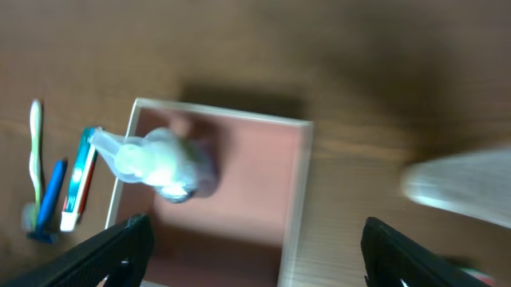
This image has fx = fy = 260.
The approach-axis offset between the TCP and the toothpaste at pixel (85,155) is 25.2 centimeters.
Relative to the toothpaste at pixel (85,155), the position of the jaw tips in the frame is lower.
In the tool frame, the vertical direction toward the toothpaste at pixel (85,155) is down.
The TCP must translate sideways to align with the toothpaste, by 24.0 centimeters left.
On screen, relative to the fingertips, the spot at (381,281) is lower.
